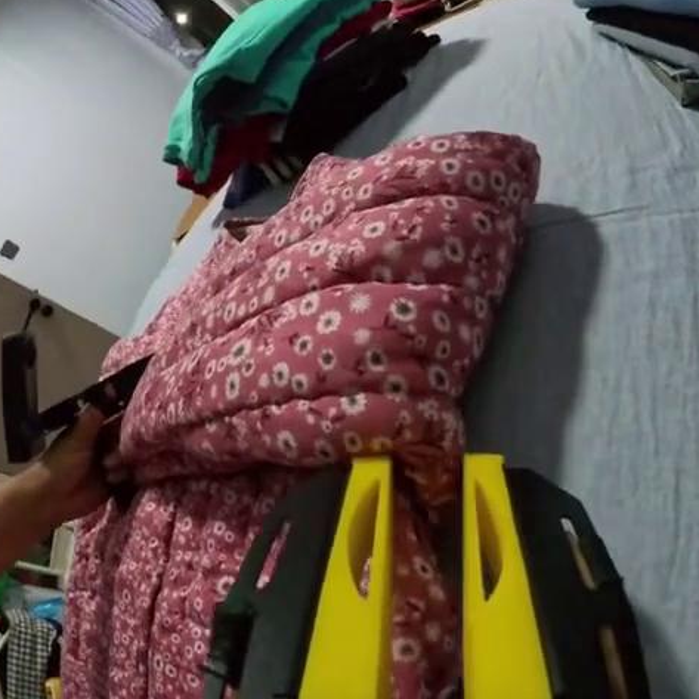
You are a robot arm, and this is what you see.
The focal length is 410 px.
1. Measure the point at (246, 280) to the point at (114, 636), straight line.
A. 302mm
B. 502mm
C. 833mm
A
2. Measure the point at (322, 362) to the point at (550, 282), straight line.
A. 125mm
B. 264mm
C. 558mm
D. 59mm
A
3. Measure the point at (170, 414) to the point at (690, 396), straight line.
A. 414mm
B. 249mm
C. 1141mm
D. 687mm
B
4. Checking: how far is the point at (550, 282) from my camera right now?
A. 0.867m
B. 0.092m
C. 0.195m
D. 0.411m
C
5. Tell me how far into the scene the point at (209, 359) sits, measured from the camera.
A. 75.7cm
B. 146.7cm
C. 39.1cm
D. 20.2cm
D
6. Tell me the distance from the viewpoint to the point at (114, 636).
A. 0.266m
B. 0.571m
A
